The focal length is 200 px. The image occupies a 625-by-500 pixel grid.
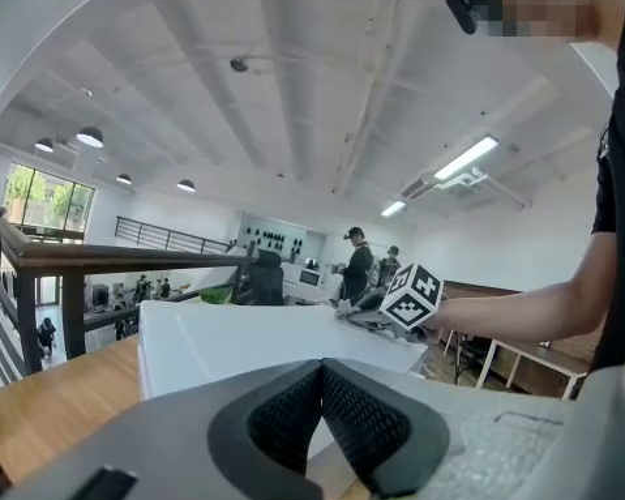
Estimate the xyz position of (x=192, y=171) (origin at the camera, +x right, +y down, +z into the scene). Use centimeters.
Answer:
(-391.0, -256.8, 573.7)

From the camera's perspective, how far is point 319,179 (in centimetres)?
574.8

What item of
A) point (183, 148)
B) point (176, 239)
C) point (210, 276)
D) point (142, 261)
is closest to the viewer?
point (142, 261)

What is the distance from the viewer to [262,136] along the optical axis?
434.1 cm

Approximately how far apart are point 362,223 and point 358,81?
3.836m

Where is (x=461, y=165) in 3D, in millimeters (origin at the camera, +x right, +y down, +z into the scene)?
(2021, -1194, 2203)

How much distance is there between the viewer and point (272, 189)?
581.2 cm

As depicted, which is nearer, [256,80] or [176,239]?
[256,80]

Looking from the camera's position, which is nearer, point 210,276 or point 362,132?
point 362,132

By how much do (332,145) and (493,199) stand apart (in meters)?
3.449

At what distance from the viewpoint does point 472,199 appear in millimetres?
3333

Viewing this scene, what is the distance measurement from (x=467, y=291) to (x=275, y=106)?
5.129m

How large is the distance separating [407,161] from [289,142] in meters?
2.536

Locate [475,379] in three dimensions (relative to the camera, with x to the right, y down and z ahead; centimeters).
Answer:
(244.1, 193.6, 208.2)

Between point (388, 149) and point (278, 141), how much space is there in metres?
2.547

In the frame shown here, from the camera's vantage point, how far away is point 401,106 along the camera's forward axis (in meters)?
2.345

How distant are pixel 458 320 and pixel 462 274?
4.483 metres

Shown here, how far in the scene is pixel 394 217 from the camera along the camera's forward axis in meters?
5.547

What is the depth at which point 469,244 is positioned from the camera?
355.6cm

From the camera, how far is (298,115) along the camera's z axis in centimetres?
332.0

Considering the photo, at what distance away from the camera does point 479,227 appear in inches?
131.85

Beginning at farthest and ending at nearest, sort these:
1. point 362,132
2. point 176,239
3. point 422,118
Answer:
point 176,239 → point 362,132 → point 422,118

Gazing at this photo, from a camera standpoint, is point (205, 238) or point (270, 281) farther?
point (205, 238)
